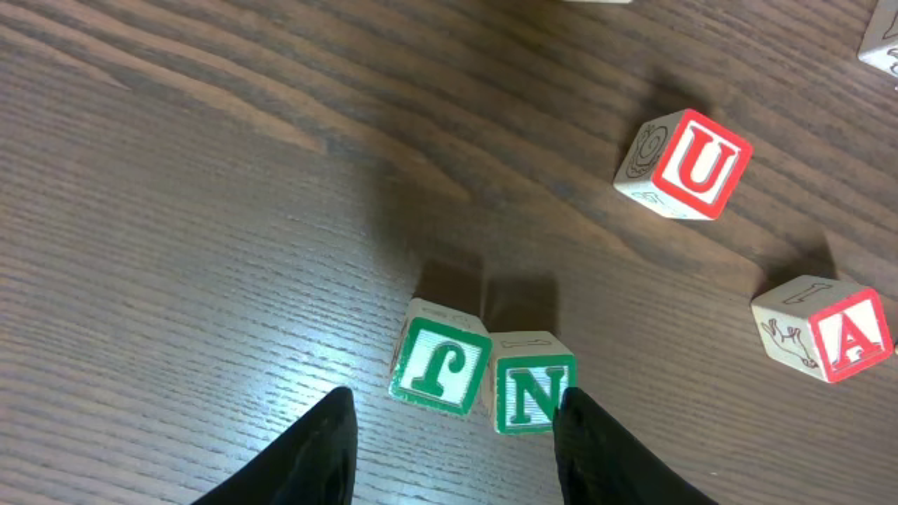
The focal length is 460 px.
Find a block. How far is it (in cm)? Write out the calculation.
Location: (688, 159)
Endpoints: (635, 140), (732, 191)
Size in pixels = √((732 − 635)² + (191 − 140)²) = 110 px
Physical size ≈ 4.0 cm
Distance = focal length × physical size ÷ size in pixels = 460 × 4.0 ÷ 110 = 16.7 cm
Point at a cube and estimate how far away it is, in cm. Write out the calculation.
Location: (444, 345)
Endpoints: (425, 406), (455, 311)
Size in pixels = √((455 − 425)² + (406 − 311)²) = 100 px
Physical size ≈ 3.5 cm
Distance = focal length × physical size ÷ size in pixels = 460 × 3.5 ÷ 100 = 16.1 cm
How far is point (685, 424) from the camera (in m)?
0.203
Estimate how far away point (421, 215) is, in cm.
18.2
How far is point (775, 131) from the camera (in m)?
0.194
